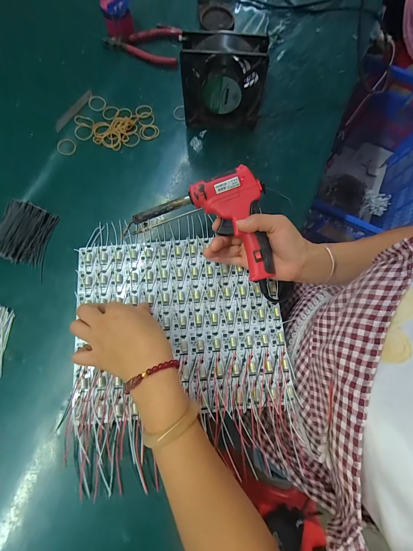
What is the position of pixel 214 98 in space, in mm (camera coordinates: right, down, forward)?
(12, -270, 372)

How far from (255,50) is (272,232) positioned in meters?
0.247

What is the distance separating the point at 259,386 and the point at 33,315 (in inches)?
13.12

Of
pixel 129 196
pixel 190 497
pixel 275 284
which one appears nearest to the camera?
pixel 190 497

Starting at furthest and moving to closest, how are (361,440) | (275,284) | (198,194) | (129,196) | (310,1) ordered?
1. (310,1)
2. (129,196)
3. (275,284)
4. (198,194)
5. (361,440)

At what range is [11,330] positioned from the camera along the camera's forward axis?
34.2 cm

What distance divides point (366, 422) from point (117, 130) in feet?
1.680

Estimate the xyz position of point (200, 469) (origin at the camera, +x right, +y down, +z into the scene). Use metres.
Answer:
(-0.005, 0.185, 0.233)

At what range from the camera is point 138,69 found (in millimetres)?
460

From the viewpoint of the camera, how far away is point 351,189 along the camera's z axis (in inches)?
43.71

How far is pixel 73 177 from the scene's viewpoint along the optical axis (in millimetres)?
395

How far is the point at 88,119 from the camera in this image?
0.426m

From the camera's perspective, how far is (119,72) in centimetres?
46.7

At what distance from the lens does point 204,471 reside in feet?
0.764

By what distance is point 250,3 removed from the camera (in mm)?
488

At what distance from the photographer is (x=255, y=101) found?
400mm

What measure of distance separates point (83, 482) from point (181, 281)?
0.274 metres

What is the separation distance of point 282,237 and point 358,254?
4.47 inches

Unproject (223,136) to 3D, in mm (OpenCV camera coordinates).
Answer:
(30, -242, 427)

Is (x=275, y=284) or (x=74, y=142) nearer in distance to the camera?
(x=275, y=284)

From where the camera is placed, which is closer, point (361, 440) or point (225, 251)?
point (361, 440)

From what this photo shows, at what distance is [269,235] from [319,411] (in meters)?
0.222

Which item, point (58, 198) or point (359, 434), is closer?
point (359, 434)
